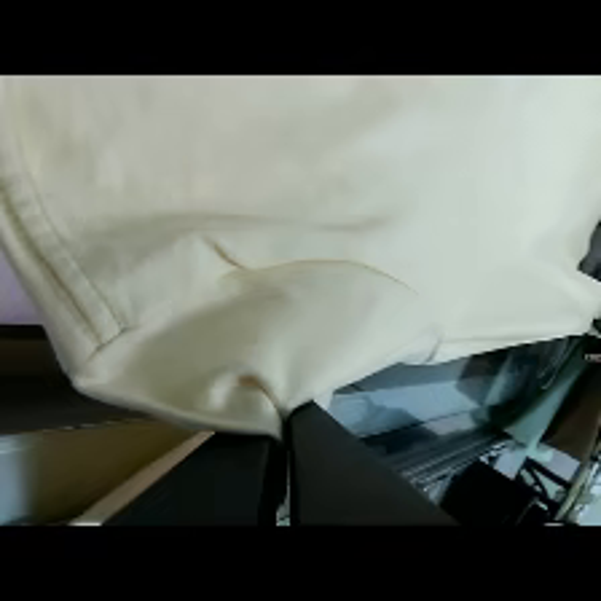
1. The spot at (575, 374) from the spot at (596, 417), distance in cm? Round it. Leave out the unit.
6
2. The spot at (97, 417) from the spot at (435, 401), distance in cm? Round it. Leave out the unit.
37
3. The spot at (350, 395) from the spot at (430, 387), distance in cm? Round it. Leave out the unit.
14
4. Ranking the spot at (430, 387) and the spot at (97, 417) by distance from the camera, which comes out farther?
spot at (430, 387)
